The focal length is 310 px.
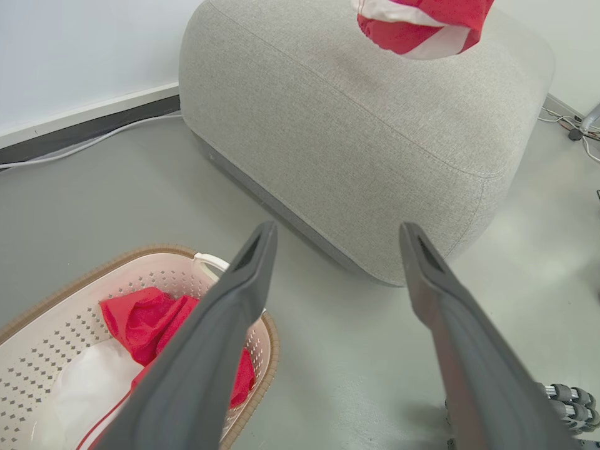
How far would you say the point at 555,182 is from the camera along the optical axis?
0.913m

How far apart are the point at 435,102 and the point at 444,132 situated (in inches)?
1.84

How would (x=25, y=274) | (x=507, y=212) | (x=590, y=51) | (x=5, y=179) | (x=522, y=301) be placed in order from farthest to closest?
(x=590, y=51) > (x=507, y=212) > (x=522, y=301) > (x=5, y=179) > (x=25, y=274)

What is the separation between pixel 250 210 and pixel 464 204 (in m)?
0.364

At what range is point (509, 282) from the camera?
610 mm

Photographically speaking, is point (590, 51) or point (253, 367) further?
point (590, 51)

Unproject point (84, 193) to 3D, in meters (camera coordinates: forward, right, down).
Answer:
(0.501, -0.340, -0.050)

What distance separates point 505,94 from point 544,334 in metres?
0.470

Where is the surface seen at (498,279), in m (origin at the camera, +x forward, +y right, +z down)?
(0.609, 0.418, 0.115)

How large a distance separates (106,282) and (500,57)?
2.049 ft

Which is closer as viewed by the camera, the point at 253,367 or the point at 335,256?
the point at 253,367

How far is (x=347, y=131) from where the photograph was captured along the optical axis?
0.346 m

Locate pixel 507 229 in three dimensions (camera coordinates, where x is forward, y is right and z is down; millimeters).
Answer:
(713, 516, 13)

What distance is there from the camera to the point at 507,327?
54.0cm

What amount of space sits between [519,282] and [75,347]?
0.767m

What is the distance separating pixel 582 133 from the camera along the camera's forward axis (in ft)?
3.767

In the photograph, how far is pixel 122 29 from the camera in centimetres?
49.4

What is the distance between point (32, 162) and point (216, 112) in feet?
1.036

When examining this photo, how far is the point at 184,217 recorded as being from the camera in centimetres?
52.3

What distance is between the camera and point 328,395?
40.8cm

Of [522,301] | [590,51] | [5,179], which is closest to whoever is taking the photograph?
[5,179]

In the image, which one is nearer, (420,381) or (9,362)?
(9,362)

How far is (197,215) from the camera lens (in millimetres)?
530
